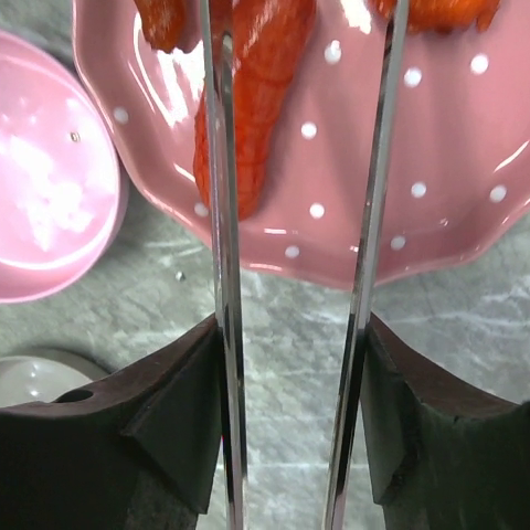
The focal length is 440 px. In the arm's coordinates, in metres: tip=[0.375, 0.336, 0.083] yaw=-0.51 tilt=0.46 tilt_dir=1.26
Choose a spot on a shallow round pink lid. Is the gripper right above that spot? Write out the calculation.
Shallow round pink lid: pixel (38, 192)
Spot straight below the gripper: (309, 261)
Offset right in the image ≈ -0.129 m
Offset up in the image ≈ 0.025 m
Image right, in the arm's axes = (cos(yaw), sin(yaw)) = (cos(-0.51), sin(-0.51)) = (0.873, -0.488)
Image up, in the arm's axes = (-sin(yaw), cos(yaw)) = (0.488, 0.873)
Move = offset right × image right + offset up × image up = -0.129 × (0.873, -0.488) + 0.025 × (0.488, 0.873) = (-0.100, 0.085) m
Goal = tip + move = (0.375, 0.336) + (-0.100, 0.085) = (0.275, 0.421) m
Distance to move = √((-0.100)² + 0.085²) = 0.131 m
Lined up (within 0.02 m)? 0.131 ≥ 0.02, so no
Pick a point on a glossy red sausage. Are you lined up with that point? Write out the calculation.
Glossy red sausage: pixel (271, 28)
Spot straight below the gripper: (309, 261)
Offset right in the image ≈ -0.010 m
Offset up in the image ≈ 0.090 m
Image right, in the arm's axes = (cos(yaw), sin(yaw)) = (cos(-0.51), sin(-0.51)) = (0.873, -0.488)
Image up, in the arm's axes = (-sin(yaw), cos(yaw)) = (0.488, 0.873)
Move = offset right × image right + offset up × image up = -0.010 × (0.873, -0.488) + 0.090 × (0.488, 0.873) = (0.035, 0.083) m
Goal = tip + move = (0.375, 0.336) + (0.035, 0.083) = (0.410, 0.419) m
Distance to move = √(0.035² + 0.083²) = 0.090 m
Lined up (within 0.02 m)? 0.090 ≥ 0.02, so no
